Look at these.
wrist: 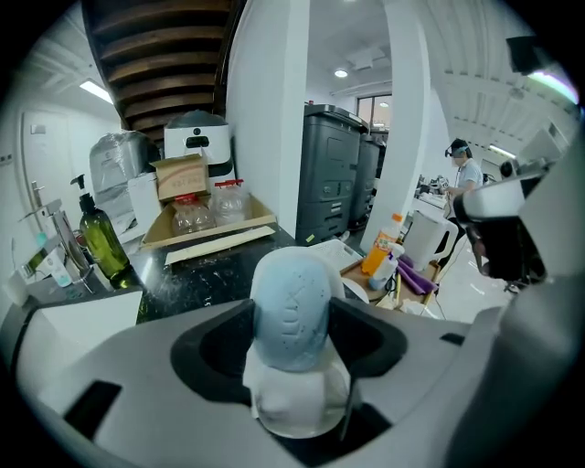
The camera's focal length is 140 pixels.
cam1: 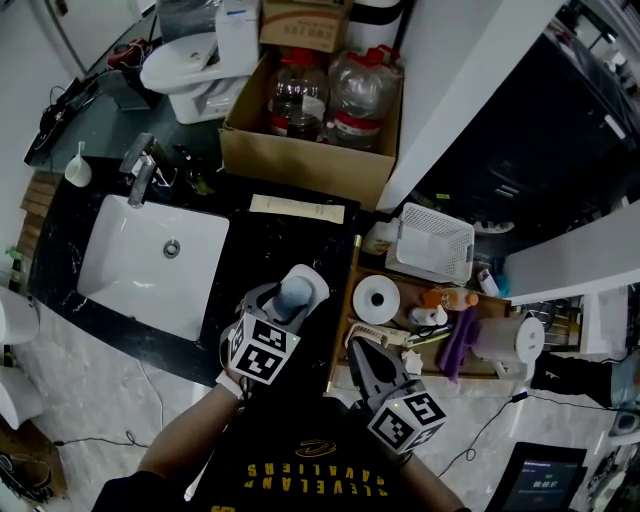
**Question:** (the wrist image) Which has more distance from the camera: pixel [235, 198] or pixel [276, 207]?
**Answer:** Pixel [235, 198] is the more distant one.

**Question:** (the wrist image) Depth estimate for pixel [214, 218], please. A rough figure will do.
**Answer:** Estimated at 31 inches.

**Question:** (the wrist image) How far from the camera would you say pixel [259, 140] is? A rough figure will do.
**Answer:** 25 inches.

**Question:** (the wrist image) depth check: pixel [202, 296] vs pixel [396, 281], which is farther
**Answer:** That's pixel [396, 281].

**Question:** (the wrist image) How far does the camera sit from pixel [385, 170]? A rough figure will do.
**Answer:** 34 inches.

